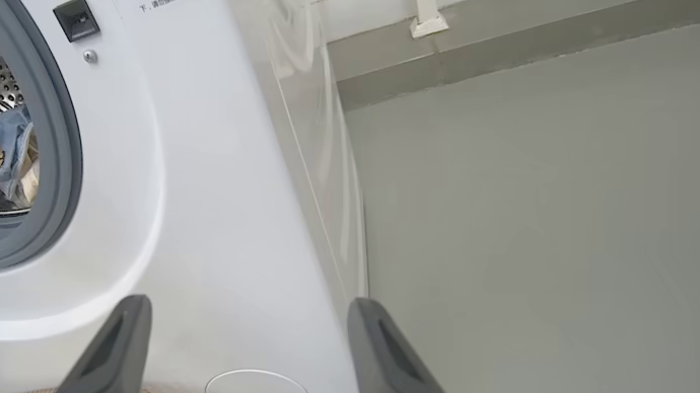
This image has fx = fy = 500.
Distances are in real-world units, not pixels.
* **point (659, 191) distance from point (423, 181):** 29.2 cm
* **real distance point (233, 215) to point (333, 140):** 22.1 cm
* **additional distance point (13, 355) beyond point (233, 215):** 9.2 cm
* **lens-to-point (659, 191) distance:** 70.0 cm
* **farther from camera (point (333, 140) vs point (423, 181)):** point (423, 181)
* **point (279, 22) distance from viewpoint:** 37.1 cm
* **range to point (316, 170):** 39.6 cm
